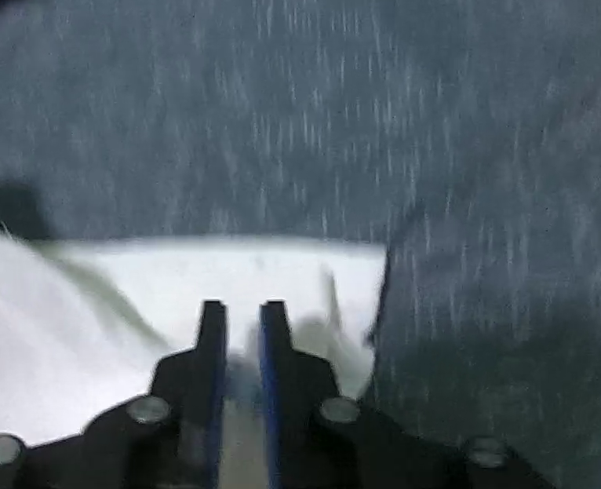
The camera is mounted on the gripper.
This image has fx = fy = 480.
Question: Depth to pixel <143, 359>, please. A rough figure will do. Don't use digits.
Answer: One hundred forty-two millimetres.

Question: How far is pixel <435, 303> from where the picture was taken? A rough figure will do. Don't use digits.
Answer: One hundred sixty-one millimetres.

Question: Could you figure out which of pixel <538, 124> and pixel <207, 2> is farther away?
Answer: Pixel <207, 2>.

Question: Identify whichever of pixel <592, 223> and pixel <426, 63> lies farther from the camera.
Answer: Pixel <426, 63>.

